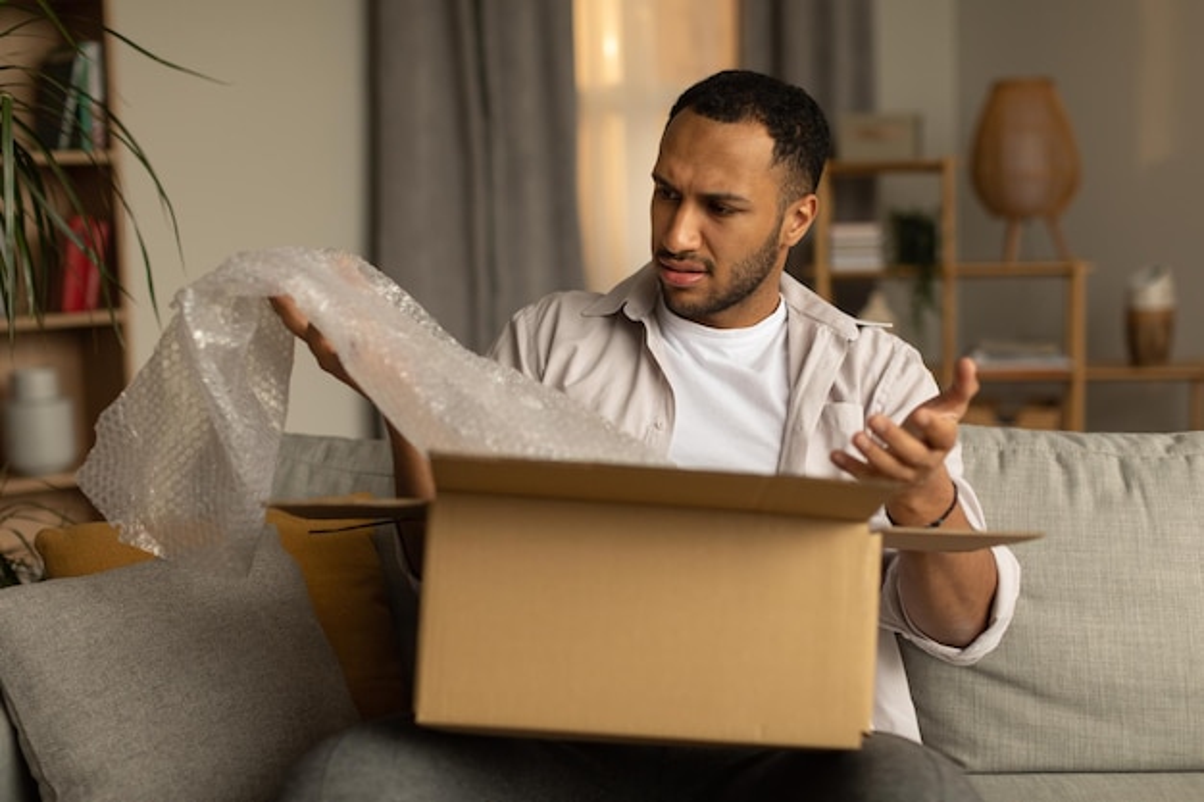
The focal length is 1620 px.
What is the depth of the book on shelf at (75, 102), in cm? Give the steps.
Opposite edges: (84, 40), (86, 151)
Actual size ≈ 24.5 cm
Apparent size = √((86 - 84)² + (151 - 40)²) = 111 px
Distance from the camera = focal length × actual size / apparent size = 1620 × 24.5 / 111 = 357.6 cm
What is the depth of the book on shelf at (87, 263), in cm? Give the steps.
Opposite edges: (90, 217), (76, 312)
Actual size ≈ 21.7 cm
Apparent size = √((90 - 76)² + (312 - 217)²) = 96 px
Distance from the camera = focal length × actual size / apparent size = 1620 × 21.7 / 96 = 366.2 cm
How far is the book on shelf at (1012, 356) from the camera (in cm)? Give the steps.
Opposite edges: (969, 353), (1068, 357)
Actual size ≈ 28.2 cm
Apparent size = √((1068 - 969)² + (357 - 353)²) = 99 px
Distance from the camera = focal length × actual size / apparent size = 1620 × 28.2 / 99 = 461.5 cm
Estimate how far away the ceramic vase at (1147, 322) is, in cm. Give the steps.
Opposite edges: (1150, 266), (1150, 365)
Actual size ≈ 27.3 cm
Apparent size = 365 - 266 = 99 px
Distance from the camera = focal length × actual size / apparent size = 1620 × 27.3 / 99 = 446.7 cm
